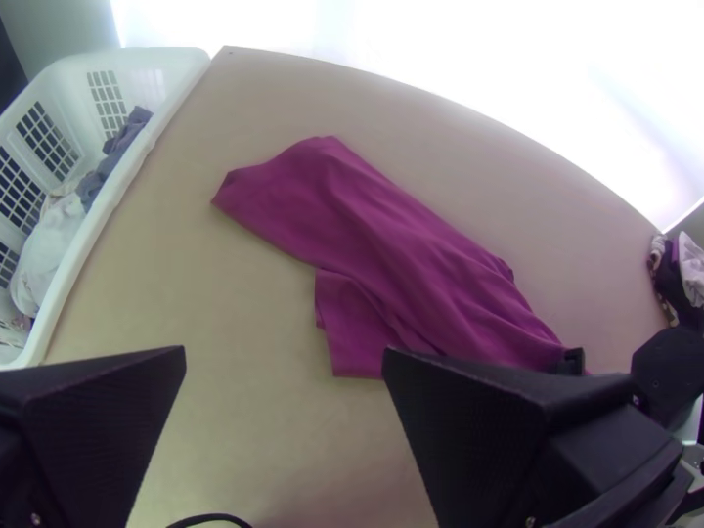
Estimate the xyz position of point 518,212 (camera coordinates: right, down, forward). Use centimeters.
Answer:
(24.8, -7.4, 44.9)

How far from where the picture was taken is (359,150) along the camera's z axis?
41.8cm

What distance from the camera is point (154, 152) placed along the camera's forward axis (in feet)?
1.136

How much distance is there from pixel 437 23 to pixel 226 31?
484 millimetres

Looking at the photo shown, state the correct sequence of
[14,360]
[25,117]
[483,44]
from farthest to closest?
[483,44] > [25,117] > [14,360]

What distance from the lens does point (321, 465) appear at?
255mm

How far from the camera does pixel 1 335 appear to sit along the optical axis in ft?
0.920

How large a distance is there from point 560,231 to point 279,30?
69.6 cm

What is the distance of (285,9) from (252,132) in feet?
1.420

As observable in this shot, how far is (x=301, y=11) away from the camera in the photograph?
58.0 cm

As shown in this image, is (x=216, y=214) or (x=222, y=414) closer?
(x=222, y=414)

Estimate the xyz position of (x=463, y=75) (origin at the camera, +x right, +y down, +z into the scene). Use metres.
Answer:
(0.283, -0.432, 0.674)

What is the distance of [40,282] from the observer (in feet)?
1.209

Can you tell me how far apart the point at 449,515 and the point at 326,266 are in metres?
0.275

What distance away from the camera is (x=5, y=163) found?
1.165ft

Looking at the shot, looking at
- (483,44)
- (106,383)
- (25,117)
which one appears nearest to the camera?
(106,383)

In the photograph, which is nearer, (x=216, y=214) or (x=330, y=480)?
(x=330, y=480)

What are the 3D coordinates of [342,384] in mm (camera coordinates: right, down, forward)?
(-6, 108, 291)

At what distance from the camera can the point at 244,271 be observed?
12.30 inches

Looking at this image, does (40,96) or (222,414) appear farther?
(40,96)

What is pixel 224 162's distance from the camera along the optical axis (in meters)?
0.362

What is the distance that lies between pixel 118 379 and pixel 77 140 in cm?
79.7

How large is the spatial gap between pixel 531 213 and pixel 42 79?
3.034 ft
